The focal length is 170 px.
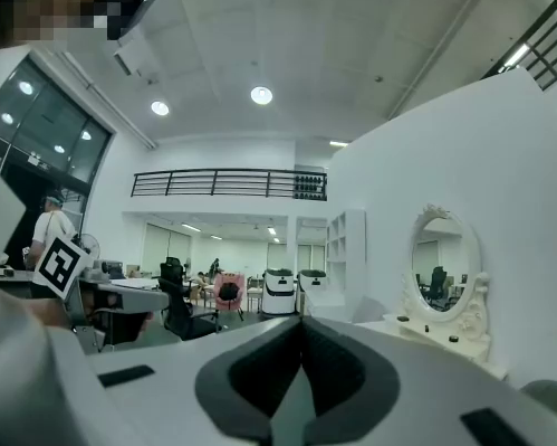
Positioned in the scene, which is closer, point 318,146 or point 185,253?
point 318,146

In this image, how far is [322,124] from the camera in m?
4.494

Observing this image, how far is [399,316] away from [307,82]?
4910mm

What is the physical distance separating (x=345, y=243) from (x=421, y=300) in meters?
1.149

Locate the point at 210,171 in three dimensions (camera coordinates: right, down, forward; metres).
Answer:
(-1.826, -1.373, 4.359)

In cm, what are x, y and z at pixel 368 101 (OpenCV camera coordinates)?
(248.6, -361.1, 391.0)

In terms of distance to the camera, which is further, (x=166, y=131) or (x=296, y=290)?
(x=166, y=131)

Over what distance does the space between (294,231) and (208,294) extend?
8.435 ft

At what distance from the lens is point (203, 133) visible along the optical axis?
186.85 inches

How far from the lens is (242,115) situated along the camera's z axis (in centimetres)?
438.1

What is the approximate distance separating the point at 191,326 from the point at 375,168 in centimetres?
250.7

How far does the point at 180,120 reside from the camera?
443.4cm

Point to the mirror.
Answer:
[441,265]

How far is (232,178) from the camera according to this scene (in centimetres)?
429.2

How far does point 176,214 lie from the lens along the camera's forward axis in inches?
167.21

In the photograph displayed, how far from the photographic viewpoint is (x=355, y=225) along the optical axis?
184.0 cm

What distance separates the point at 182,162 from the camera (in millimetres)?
4656

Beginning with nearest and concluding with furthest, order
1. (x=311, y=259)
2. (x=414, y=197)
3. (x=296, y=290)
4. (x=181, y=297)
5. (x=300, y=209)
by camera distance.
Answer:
(x=414, y=197) → (x=181, y=297) → (x=296, y=290) → (x=300, y=209) → (x=311, y=259)
